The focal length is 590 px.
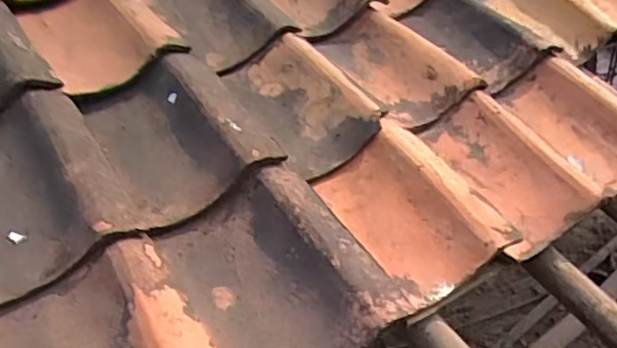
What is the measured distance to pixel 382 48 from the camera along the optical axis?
99.4 cm

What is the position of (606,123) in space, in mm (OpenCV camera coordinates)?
(479, -81, 947)

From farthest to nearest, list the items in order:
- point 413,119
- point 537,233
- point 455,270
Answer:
point 413,119 → point 537,233 → point 455,270

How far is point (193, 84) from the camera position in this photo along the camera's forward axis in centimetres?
82.1

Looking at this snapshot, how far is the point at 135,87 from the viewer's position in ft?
2.781

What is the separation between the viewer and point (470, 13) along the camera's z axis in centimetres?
109.7

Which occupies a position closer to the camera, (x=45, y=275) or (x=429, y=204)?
(x=45, y=275)

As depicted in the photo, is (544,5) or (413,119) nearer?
(413,119)

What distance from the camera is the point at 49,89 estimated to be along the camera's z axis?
77.3 centimetres

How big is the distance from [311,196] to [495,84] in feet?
1.460

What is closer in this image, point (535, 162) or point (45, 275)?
point (45, 275)

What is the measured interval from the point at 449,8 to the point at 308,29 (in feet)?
0.952

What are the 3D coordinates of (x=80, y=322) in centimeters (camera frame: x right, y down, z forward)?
(-23.5, 15.3, 60.7)

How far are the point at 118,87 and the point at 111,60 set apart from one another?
1.89 inches

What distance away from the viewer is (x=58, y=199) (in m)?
0.674

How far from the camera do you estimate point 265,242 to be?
0.704 meters

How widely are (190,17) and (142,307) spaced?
574 mm

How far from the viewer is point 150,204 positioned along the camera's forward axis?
2.380 ft

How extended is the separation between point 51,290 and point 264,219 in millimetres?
247

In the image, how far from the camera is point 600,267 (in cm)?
150.4

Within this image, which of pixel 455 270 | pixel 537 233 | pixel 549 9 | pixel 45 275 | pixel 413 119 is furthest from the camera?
pixel 549 9

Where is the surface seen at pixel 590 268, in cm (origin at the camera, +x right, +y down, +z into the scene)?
(72.4, 24.4, 151.1)

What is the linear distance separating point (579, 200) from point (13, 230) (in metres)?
0.732
